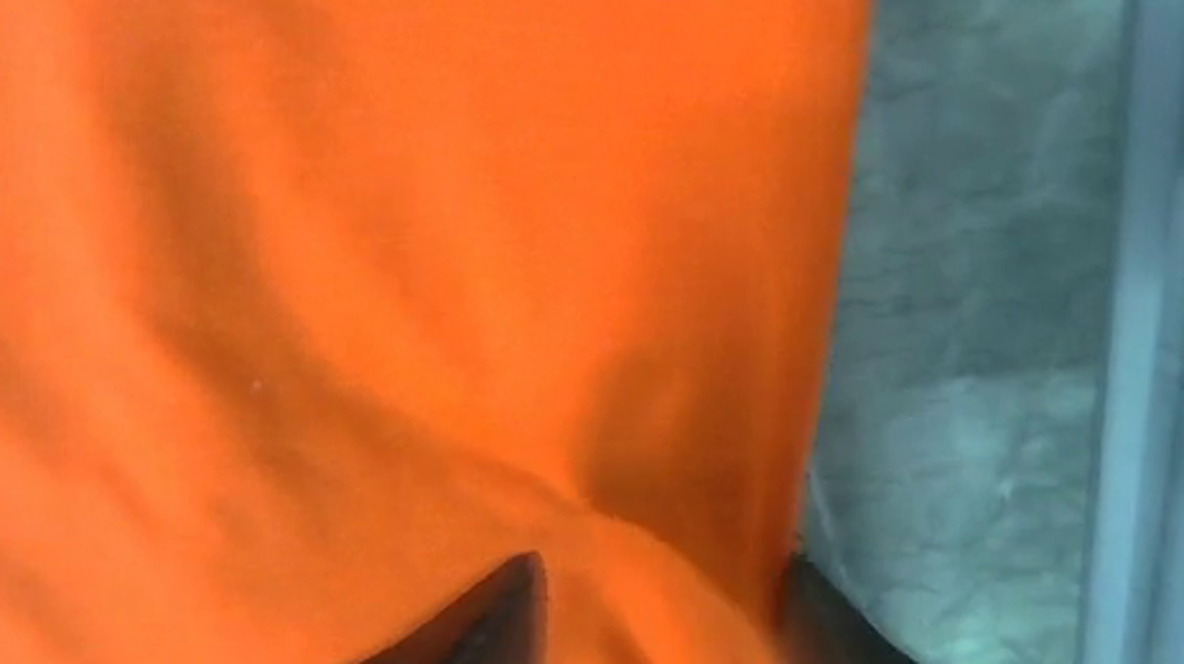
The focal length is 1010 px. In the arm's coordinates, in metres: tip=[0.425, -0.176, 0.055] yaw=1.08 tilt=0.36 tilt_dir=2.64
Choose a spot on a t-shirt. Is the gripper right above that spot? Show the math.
T-shirt: at (370, 181)
Spot straight below the gripper: (662, 525)
Gap right in the image ~ -0.038 m
Gap up in the image ~ 0.056 m
Image right, in the arm's axes = (cos(yaw), sin(yaw)) = (cos(1.08), sin(1.08)) = (0.471, 0.882)
Image up, in the arm's axes = (-sin(yaw), cos(yaw)) = (-0.882, 0.471)
Move = gap right * image right + gap up * image up = -0.038 * (0.471, 0.882) + 0.056 * (-0.882, 0.471) = (-0.067, -0.007) m
Goal = tip + move = (0.425, -0.176) + (-0.067, -0.007) = (0.358, -0.183) m
Distance to move = sqrt((-0.067)**2 + (-0.007)**2) = 0.067 m
Lined up (within 0.02 m)? 0.067 >= 0.02, so no
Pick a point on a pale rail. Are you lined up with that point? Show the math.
Pale rail: at (1134, 359)
Spot straight below the gripper: (662, 525)
Gap right in the image ~ 0.083 m
Gap up in the image ~ 0.017 m
Image right, in the arm's axes = (cos(yaw), sin(yaw)) = (cos(1.08), sin(1.08)) = (0.471, 0.882)
Image up, in the arm's axes = (-sin(yaw), cos(yaw)) = (-0.882, 0.471)
Move = gap right * image right + gap up * image up = 0.083 * (0.471, 0.882) + 0.017 * (-0.882, 0.471) = (0.024, 0.081) m
Goal = tip + move = (0.425, -0.176) + (0.024, 0.081) = (0.449, -0.095) m
Distance to move = sqrt(0.024**2 + 0.081**2) = 0.084 m
Lined up (within 0.02 m)? 0.084 >= 0.02, so no
